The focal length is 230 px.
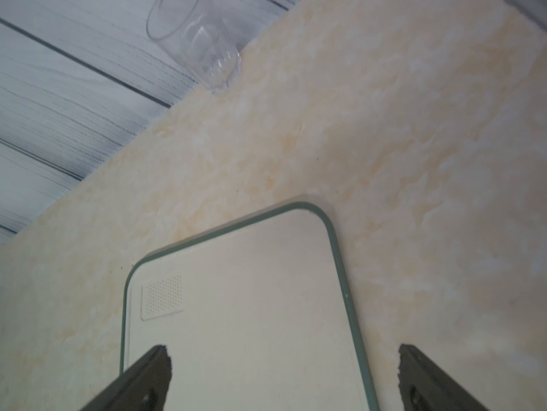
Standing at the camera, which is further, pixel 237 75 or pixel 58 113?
pixel 58 113

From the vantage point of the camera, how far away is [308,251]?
0.738ft

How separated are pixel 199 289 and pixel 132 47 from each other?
12.95 inches

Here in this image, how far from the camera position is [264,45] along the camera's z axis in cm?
33.6

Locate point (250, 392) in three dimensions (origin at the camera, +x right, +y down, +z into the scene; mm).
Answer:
(-21, 163, 213)

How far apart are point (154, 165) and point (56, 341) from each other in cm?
28.4

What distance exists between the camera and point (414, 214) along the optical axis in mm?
193

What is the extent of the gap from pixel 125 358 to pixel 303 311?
0.234 metres

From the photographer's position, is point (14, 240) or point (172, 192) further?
point (14, 240)

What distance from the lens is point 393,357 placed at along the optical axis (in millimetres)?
173

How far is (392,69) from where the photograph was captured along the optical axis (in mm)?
239

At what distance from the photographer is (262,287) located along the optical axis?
9.28 inches

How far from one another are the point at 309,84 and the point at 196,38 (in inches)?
5.51

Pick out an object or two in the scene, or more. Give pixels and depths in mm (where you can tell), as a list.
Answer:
- cutting board (246, 302): 239 mm
- clear cup (196, 46)

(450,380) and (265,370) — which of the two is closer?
(450,380)

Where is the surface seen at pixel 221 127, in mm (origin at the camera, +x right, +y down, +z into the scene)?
(-72, -101, 329)

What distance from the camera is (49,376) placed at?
13.55 inches

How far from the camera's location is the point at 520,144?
0.567ft
